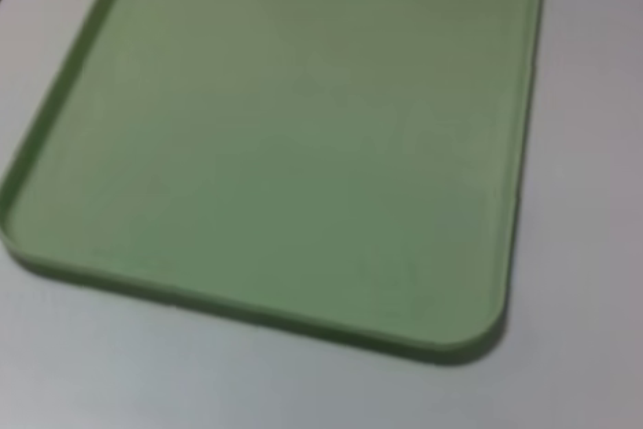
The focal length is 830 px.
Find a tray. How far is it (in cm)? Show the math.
Location: (287, 153)
Edges: (36, 116), (518, 172)
Span in the image = sqrt((518 - 36)^2 + (172 - 116)^2) = 485 px
Real span ≈ 27.0 cm
Distance = focal length * real span / span in the image = 830 * 27.0 / 485 = 46.2 cm
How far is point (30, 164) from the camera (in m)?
0.465
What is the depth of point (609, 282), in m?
0.425
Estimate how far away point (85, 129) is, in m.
0.479
